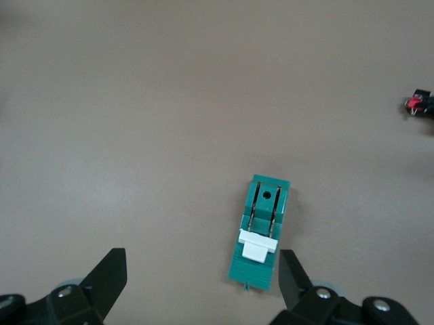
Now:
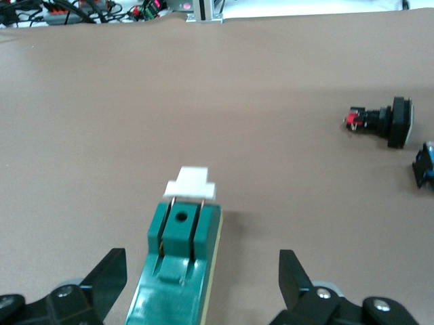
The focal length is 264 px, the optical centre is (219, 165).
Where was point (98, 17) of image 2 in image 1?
out of view
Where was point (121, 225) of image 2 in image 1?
[215, 185]
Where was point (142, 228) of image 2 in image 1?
[230, 188]
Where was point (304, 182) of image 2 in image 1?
[356, 162]
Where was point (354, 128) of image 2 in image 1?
[413, 113]
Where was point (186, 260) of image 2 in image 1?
[269, 222]
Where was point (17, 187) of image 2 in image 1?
[134, 147]
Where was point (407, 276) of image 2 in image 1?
[419, 243]
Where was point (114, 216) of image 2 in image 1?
[209, 177]
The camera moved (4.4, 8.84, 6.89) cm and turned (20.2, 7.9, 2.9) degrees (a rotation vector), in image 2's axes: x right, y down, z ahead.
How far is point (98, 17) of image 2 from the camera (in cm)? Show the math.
Same point in image 1: out of view, so can't triangulate
Depth by eye ≈ 65.5 cm
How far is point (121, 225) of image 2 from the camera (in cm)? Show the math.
Same point in image 1: (215, 185)
Lens distortion: small
Without the rotation = (215, 185) rotated by (-20.2, -7.9, -2.9) degrees = (179, 288)
Parallax in y = 288 - 225 = 63 px
Pixels from centre = 288 - 165 = 123 px
Depth = (focal length × move down - pixels from centre × move ahead) / parallax = (264 × 8.84 - 123 × 6.89) / 63 = (2333.76 - 847.47) / 63 = 1486.29 / 63 = 23.6 cm
